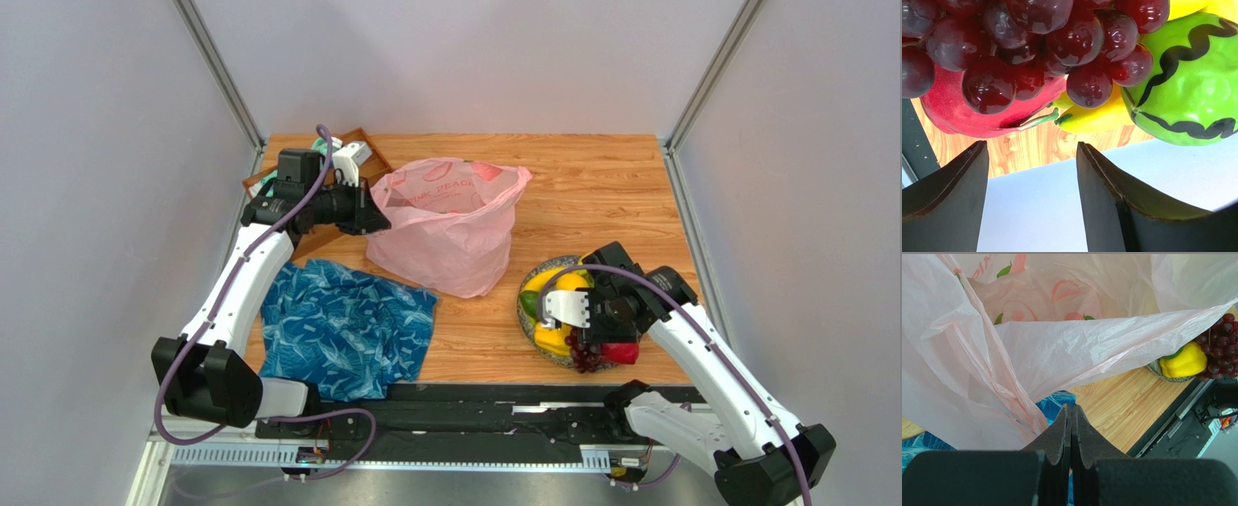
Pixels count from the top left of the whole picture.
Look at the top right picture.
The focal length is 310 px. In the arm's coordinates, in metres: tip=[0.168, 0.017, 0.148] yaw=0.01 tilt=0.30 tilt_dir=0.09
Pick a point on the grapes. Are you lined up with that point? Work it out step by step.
Grapes: at (1003, 16)
Going straight down, the gripper lands at: (979, 2)
Offset right in the image: about -0.005 m (measured parallel to the ground, though from here the point appears right of the landing spot)
Offset up in the image: about 0.066 m (measured parallel to the ground, though from here the point appears below the landing spot)
Image right, in the arm's axes = (cos(yaw), sin(yaw)) = (cos(0.01), sin(0.01)) = (1.000, 0.010)
Image up, in the arm's axes = (-sin(yaw), cos(yaw)) = (-0.010, 1.000)
Move = offset right * image right + offset up * image up = -0.005 * (1.000, 0.010) + 0.066 * (-0.010, 1.000) = (-0.006, 0.066) m
New position = tip + move = (0.168, 0.017) + (-0.006, 0.066) = (0.162, 0.083) m
Distance to move = sqrt((-0.006)^2 + 0.066^2) = 0.066 m
Lined up (within 0.02 m)? 0.066 >= 0.02, so no
